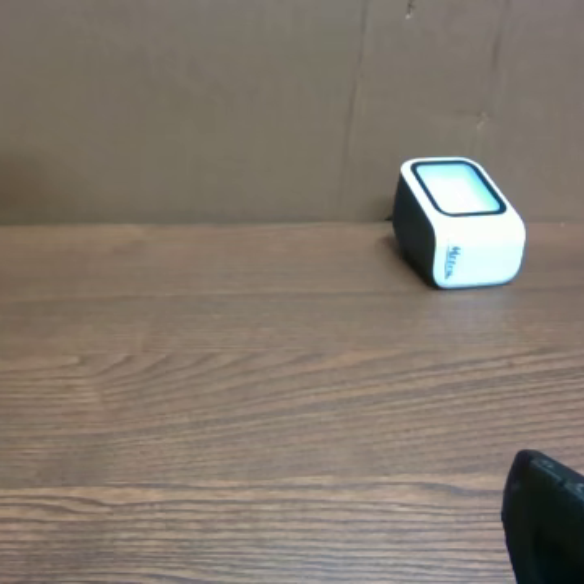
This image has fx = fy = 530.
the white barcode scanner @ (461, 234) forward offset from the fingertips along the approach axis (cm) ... 36.6
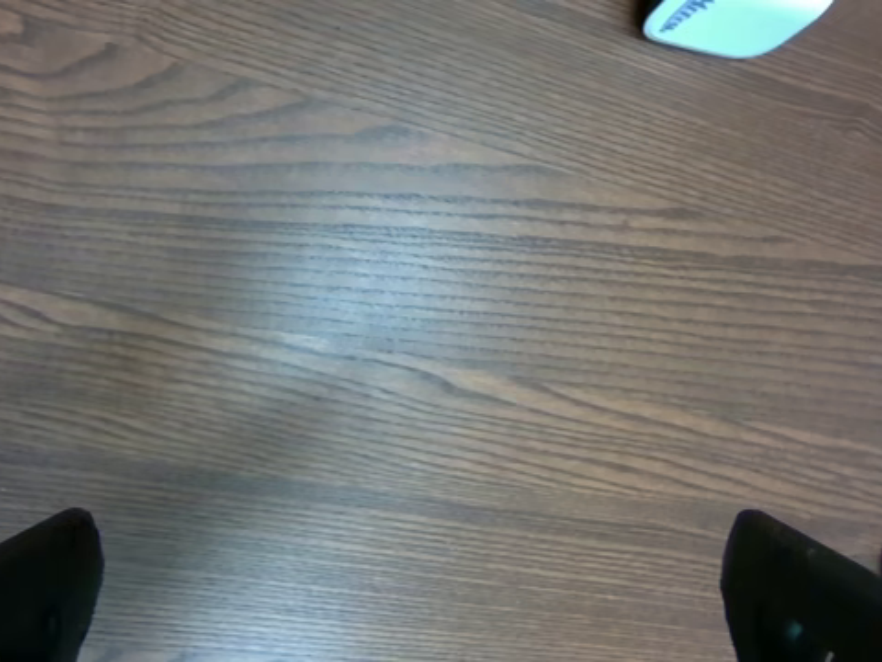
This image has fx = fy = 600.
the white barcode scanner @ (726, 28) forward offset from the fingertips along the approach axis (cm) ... 29.9
